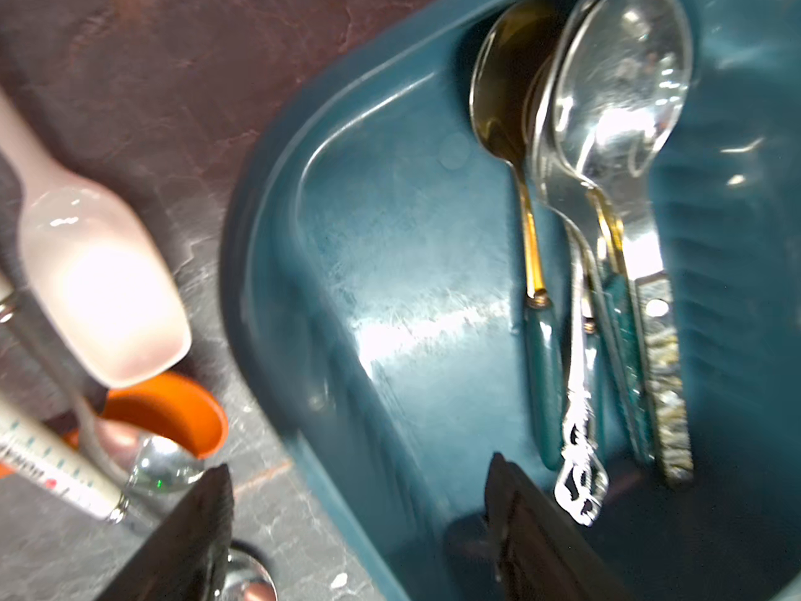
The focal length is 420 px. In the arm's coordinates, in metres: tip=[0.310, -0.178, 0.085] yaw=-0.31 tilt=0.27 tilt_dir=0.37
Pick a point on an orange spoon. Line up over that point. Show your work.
Orange spoon: pixel (172, 416)
Going straight down, the gripper lands at: (325, 337)
Offset right in the picture ≈ -0.056 m
Offset up in the picture ≈ -0.019 m
Picture right, in the arm's axes = (cos(yaw), sin(yaw)) = (cos(-0.31), sin(-0.31)) = (0.952, -0.305)
Picture up, in the arm's axes = (-sin(yaw), cos(yaw)) = (0.305, 0.952)
Move = offset right * picture right + offset up * picture up = -0.056 * (0.952, -0.305) + (-0.019) * (0.305, 0.952) = (-0.059, -0.001) m
Goal = tip + move = (0.310, -0.178) + (-0.059, -0.001) = (0.251, -0.179) m
Length of the move = sqrt((-0.059)^2 + (-0.001)^2) = 0.059 m
Lined up before moving (within 0.02 m)? 0.059 >= 0.02, so no
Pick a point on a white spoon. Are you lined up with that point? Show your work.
White spoon: pixel (106, 298)
Going straight down, the gripper lands at: (325, 337)
Offset right in the picture ≈ -0.069 m
Offset up in the picture ≈ 0.025 m
Picture right, in the arm's axes = (cos(yaw), sin(yaw)) = (cos(-0.31), sin(-0.31)) = (0.952, -0.305)
Picture up, in the arm's axes = (-sin(yaw), cos(yaw)) = (0.305, 0.952)
Move = offset right * picture right + offset up * picture up = -0.069 * (0.952, -0.305) + 0.025 * (0.305, 0.952) = (-0.058, 0.045) m
Goal = tip + move = (0.310, -0.178) + (-0.058, 0.045) = (0.252, -0.133) m
Length of the move = sqrt((-0.058)^2 + 0.045^2) = 0.073 m
Lined up (within 0.02 m)? 0.073 >= 0.02, so no
